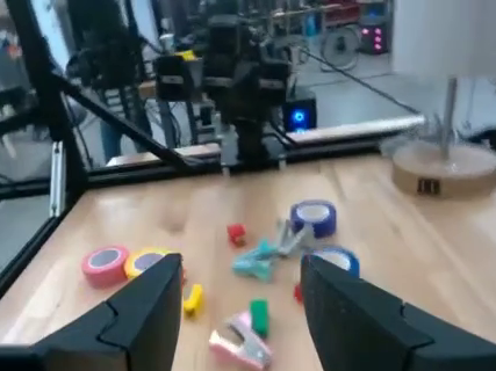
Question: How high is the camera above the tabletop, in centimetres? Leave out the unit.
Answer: 28.1

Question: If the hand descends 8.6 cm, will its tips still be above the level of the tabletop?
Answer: yes

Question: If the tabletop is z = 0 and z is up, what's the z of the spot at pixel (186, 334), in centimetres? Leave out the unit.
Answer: 0.0

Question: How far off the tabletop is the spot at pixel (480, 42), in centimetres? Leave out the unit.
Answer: 20.5

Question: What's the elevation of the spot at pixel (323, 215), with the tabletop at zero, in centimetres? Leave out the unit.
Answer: 2.4

